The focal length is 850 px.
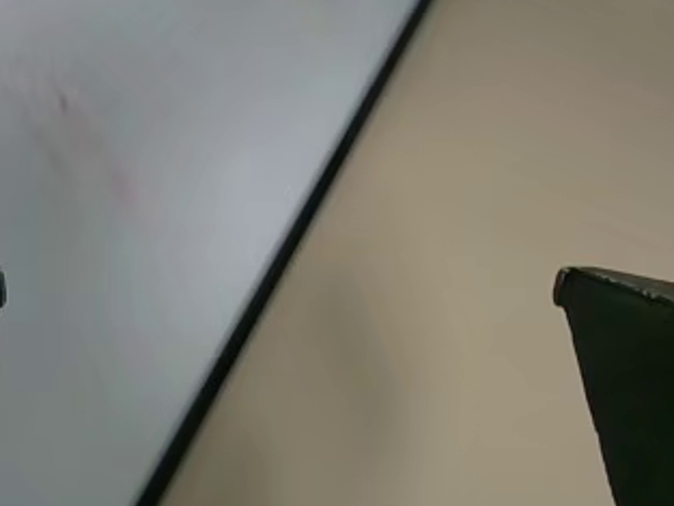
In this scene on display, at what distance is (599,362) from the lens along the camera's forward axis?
4.05 inches

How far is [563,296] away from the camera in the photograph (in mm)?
115

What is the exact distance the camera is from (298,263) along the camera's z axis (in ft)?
0.60

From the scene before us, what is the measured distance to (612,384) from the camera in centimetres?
9.9

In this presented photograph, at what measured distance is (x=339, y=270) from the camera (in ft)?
0.60

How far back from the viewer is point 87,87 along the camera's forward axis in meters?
0.15

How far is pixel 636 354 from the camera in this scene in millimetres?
94
